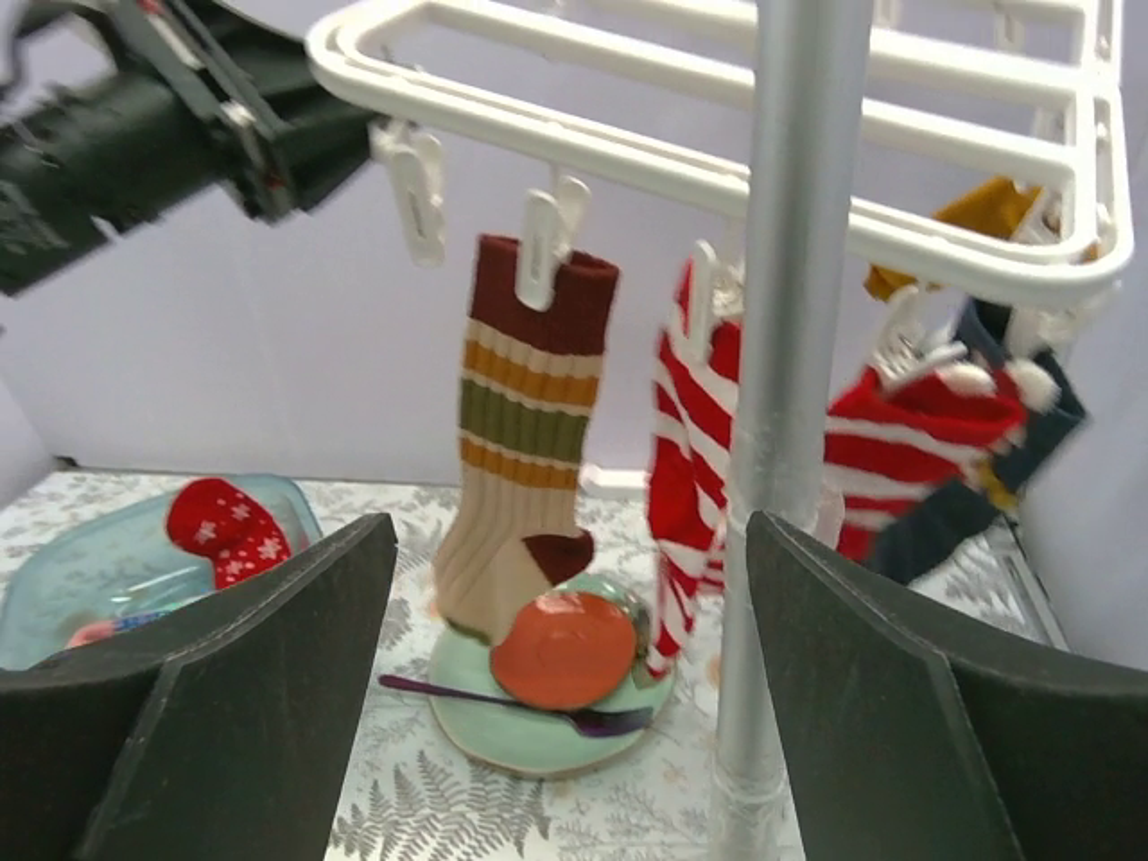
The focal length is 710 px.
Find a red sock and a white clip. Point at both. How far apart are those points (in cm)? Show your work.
Red sock: at (217, 524), depth ~ 69.4 cm
White clip: at (413, 153), depth ~ 29.2 cm
Difference across the image ~ 35.2 cm
Depth difference = 69.4 - 29.2 = 40.2 cm
Distance = sqrt(difference across the image**2 + depth difference**2) = sqrt(35.2**2 + 40.2**2) = 53.4 cm
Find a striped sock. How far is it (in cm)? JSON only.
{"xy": [556, 339], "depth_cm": 28.2}
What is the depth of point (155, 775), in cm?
6.6
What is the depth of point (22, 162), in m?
0.27
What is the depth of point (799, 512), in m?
0.17
